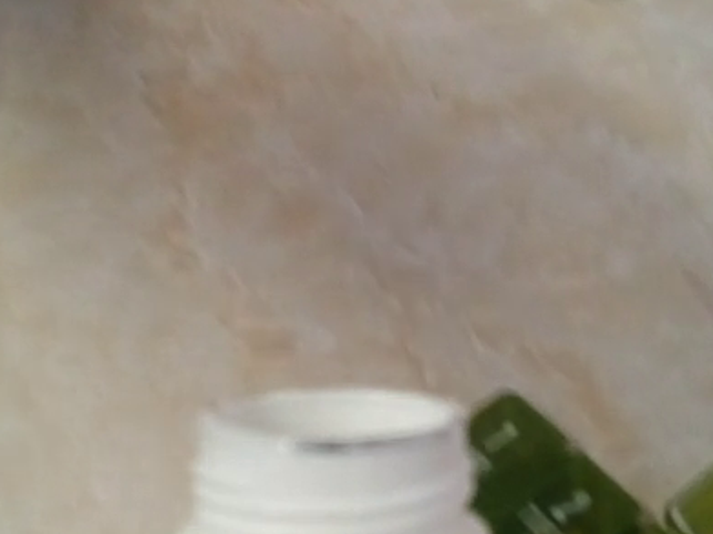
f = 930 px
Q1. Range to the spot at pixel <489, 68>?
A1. 45.4 centimetres

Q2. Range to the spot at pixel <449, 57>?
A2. 46.4 centimetres

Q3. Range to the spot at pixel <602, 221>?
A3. 36.5 centimetres

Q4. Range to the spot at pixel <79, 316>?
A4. 35.3 centimetres

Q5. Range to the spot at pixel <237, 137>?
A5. 43.1 centimetres

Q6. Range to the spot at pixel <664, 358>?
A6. 31.2 centimetres

